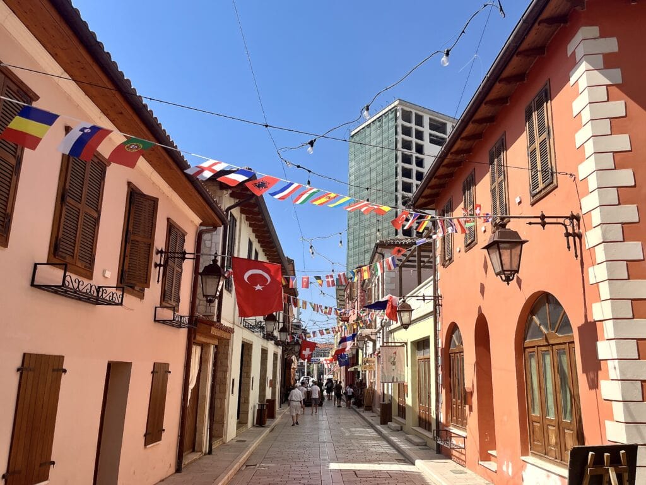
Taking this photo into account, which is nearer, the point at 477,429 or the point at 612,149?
the point at 612,149

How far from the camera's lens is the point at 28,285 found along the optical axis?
18.3 feet

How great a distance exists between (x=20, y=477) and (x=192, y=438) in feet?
26.6

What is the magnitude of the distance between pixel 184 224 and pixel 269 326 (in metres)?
9.85

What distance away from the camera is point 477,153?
11.4 metres

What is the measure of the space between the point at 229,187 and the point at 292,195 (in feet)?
22.6

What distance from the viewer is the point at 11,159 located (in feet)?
17.1

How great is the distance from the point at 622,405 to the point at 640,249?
6.04 ft

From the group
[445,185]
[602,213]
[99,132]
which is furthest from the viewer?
[445,185]

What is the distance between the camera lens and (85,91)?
21.9ft

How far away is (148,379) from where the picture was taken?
364 inches

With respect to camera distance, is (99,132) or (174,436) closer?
(99,132)

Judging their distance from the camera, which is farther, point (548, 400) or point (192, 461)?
point (192, 461)

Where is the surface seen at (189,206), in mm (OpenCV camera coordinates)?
(-2896, -774, 11281)

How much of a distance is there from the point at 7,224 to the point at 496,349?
8.36 metres

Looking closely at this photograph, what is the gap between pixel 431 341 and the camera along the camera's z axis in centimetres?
1523

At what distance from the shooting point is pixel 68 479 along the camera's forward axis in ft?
21.4

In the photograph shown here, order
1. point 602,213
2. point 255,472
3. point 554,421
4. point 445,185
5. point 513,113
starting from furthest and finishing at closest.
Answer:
1. point 445,185
2. point 255,472
3. point 513,113
4. point 554,421
5. point 602,213

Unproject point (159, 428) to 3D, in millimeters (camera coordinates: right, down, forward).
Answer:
(-3082, 3511, 9820)

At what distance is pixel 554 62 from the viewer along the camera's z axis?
7.84 m

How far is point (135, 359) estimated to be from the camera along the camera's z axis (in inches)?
340

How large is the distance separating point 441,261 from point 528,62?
6.83 m

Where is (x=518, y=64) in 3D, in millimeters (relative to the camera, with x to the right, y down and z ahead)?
(3188, -2910, 8484)
